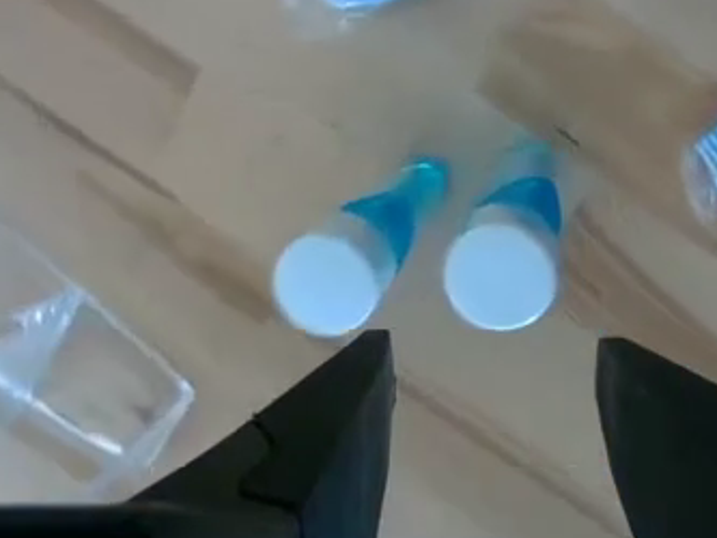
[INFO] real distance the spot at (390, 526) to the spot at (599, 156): 16 centimeters
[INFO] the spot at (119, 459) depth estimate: 30 centimeters
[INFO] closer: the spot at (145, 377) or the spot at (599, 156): the spot at (599, 156)
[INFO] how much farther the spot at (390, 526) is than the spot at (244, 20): 4 centimeters
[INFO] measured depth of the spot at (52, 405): 30 centimeters
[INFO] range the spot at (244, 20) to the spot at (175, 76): 3 centimeters
